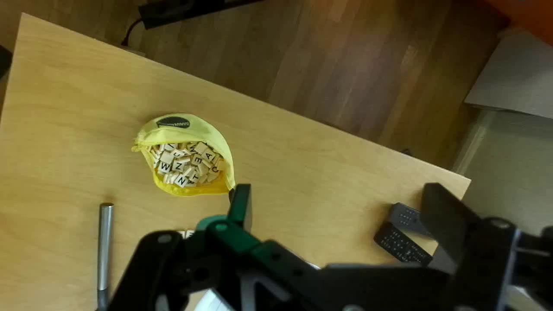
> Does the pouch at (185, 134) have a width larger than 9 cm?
yes
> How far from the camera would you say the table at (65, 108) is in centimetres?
50.1
